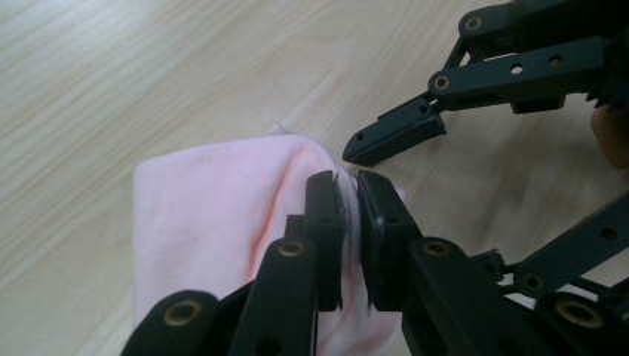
(1) Distance of point [51, 209] from the lens? Roughly is fine. Spell it out.
Solution: Thirteen centimetres.
(2) Compute the depth of point [278, 217] in camera coordinates. Roughly is fine. Spell it out.
Solution: Eleven centimetres.
(3) At what distance from the camera does point [18, 134] appear? Roughly is fine. Spell it out.
Solution: Fourteen centimetres.
